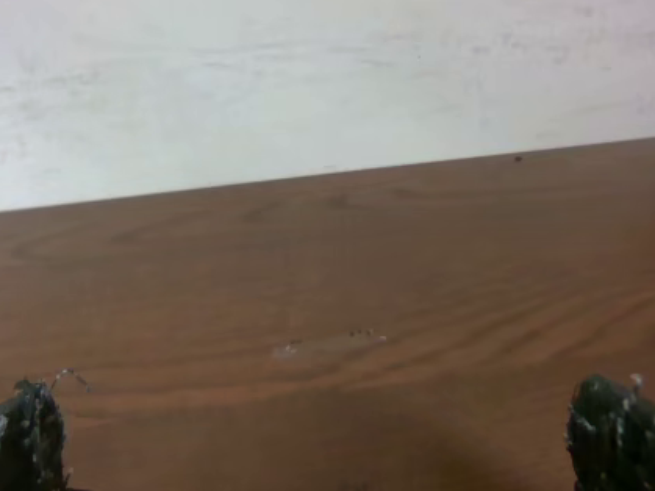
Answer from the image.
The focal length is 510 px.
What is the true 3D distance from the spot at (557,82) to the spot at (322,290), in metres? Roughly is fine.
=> approx. 0.40 m
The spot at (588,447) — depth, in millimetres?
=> approx. 92 mm
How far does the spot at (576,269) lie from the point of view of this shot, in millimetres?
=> approx. 408 mm
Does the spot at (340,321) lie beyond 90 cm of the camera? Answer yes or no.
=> no
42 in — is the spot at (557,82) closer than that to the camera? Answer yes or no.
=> yes
